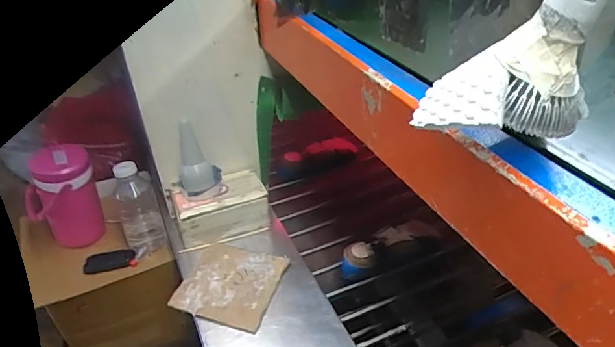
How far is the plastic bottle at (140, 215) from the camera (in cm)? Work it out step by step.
Endpoints: (123, 161), (150, 253)
Physical size ~ 22.1 cm
Size in the image = sqrt((150 - 123)**2 + (253 - 161)**2) = 96 px
Focal length ~ 450 px
Depth = focal length * physical size / size in the image = 450 * 22.1 / 96 = 103.6 cm
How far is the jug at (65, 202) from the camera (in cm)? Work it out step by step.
Endpoints: (65, 143), (65, 247)
Physical size ~ 24.0 cm
Size in the image = 247 - 143 = 104 px
Depth = focal length * physical size / size in the image = 450 * 24.0 / 104 = 103.8 cm
